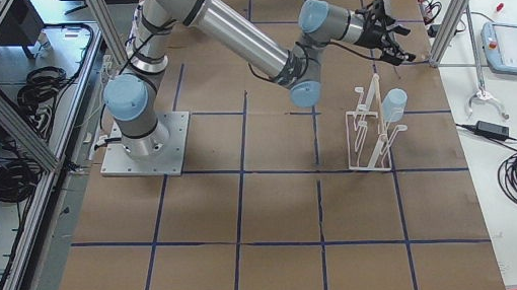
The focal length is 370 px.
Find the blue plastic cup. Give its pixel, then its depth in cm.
(393, 103), 112.1 cm
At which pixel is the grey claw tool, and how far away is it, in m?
(481, 95), 1.411 m
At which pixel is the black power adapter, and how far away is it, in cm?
(483, 127), 133.2 cm
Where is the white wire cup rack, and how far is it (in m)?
(368, 142), 1.219 m
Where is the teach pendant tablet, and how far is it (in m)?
(510, 50), 1.517 m
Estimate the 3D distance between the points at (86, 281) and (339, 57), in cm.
114.7
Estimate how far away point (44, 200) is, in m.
1.891
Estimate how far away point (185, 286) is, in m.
1.002
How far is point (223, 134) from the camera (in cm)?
125.7
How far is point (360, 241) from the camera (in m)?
1.061
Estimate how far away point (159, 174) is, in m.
1.179
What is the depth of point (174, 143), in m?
1.218
